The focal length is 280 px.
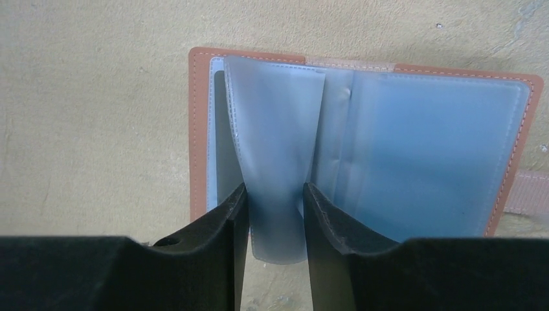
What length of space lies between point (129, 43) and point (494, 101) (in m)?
0.186

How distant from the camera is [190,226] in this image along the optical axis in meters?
0.089

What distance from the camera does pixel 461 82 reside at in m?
0.130

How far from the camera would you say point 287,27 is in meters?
0.138

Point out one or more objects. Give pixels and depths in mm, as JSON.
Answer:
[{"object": "card holder", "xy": [427, 149], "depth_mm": 138}, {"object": "counter", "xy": [98, 129], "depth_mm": 167}]

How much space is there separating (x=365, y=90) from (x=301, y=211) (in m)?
0.071

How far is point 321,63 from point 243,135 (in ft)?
0.176

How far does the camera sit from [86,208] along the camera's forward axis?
18.5 centimetres

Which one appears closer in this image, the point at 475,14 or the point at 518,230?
the point at 475,14

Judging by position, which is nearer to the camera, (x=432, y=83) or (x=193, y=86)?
(x=432, y=83)

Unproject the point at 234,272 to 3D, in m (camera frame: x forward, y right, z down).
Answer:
(0.088, -0.014, 0.035)

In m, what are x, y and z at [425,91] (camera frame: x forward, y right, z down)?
(0.132, 0.069, -0.033)

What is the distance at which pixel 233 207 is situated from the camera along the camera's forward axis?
0.347 ft

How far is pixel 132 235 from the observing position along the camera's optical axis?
0.186 metres

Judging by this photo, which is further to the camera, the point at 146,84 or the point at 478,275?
the point at 146,84

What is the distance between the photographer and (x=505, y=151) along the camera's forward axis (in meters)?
0.136

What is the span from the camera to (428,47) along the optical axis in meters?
0.132

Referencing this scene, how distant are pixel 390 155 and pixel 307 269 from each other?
8.7 cm
